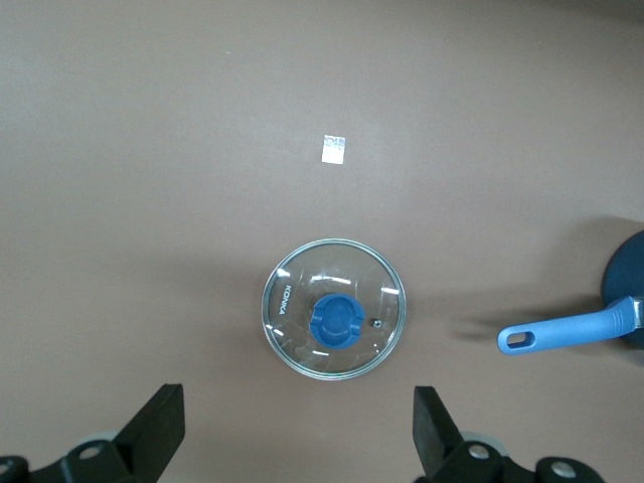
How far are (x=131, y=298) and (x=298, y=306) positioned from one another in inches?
7.72

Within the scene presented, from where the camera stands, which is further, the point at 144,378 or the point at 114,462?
the point at 144,378

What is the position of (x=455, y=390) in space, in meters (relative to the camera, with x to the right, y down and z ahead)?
(0.162, 0.180, 0.482)

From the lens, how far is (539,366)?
0.483 meters

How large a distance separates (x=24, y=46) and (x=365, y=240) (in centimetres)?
43.3

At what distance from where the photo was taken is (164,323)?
1.509 feet

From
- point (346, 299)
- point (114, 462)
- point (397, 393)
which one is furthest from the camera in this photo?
point (397, 393)

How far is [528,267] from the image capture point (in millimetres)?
470

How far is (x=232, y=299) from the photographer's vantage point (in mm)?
460

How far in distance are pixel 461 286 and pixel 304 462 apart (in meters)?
0.292

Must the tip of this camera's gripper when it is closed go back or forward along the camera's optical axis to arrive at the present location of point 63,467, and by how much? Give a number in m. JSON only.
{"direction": "back", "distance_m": 0.065}

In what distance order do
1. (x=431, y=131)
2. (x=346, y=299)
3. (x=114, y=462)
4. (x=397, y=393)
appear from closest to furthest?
1. (x=114, y=462)
2. (x=346, y=299)
3. (x=431, y=131)
4. (x=397, y=393)

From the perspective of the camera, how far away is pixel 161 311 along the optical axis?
18.04 inches

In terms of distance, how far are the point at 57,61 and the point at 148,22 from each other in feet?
0.357

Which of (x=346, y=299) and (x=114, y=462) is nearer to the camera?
(x=114, y=462)

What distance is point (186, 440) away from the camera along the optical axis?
47.5cm

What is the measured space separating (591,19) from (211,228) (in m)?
0.499

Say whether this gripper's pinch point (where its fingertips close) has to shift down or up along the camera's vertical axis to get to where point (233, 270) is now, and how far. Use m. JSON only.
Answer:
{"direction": "up", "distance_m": 0.034}

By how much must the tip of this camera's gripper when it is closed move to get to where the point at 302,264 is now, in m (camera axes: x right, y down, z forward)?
(-0.016, -0.041, 0.295)

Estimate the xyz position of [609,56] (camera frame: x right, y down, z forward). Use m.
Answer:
(0.330, -0.220, 0.450)

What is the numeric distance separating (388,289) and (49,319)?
40.1cm

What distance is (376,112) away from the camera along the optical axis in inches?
17.55

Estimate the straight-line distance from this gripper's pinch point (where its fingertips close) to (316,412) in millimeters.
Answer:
344

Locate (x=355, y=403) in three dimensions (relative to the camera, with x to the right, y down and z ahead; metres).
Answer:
(0.038, 0.193, 0.479)

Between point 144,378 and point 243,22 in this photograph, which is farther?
point 144,378

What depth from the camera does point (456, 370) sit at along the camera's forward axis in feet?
1.573

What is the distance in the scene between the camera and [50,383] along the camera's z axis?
462 millimetres
